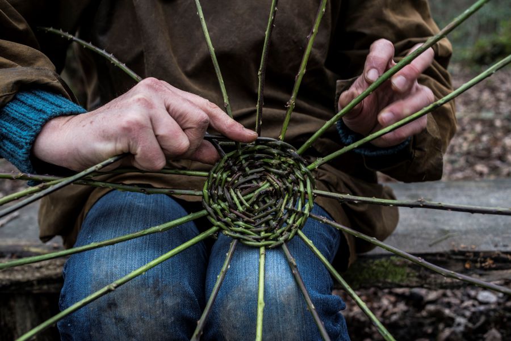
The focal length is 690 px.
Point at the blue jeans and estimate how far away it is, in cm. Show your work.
Position in the image: (192, 280)
Edges: (65, 268), (342, 300)
Span in pixels = √((342 − 65)² + (300 − 268)²) = 279 px
Actual span ≈ 23.9 cm
Distance from the camera = focal length × actual span / span in pixels = 690 × 23.9 / 279 = 59.1 cm
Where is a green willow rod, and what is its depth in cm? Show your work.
Position in the image: (347, 288)
Edges: (298, 230), (392, 340)
Span in pixels = √((392 − 298)² + (340 − 230)²) = 145 px
Actual span ≈ 11.1 cm
Distance from the camera = focal length × actual span / span in pixels = 690 × 11.1 / 145 = 52.8 cm
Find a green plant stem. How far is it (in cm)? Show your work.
Position in the image: (95, 50)
Edges: (38, 27), (141, 77)
Span in pixels = √((141 − 38)² + (77 − 27)²) = 114 px
Actual span ≈ 10.4 cm
Distance from the camera = focal length × actual span / span in pixels = 690 × 10.4 / 114 = 62.9 cm
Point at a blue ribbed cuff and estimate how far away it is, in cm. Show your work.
Position in the image: (367, 147)
Edges: (337, 131), (402, 150)
Span in pixels = √((402 − 337)² + (150 − 131)²) = 68 px
Actual span ≈ 6.5 cm
Distance from the camera = focal length × actual span / span in pixels = 690 × 6.5 / 68 = 66.0 cm
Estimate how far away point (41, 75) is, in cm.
58.7
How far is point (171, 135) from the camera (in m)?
0.54
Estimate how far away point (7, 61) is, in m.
0.59
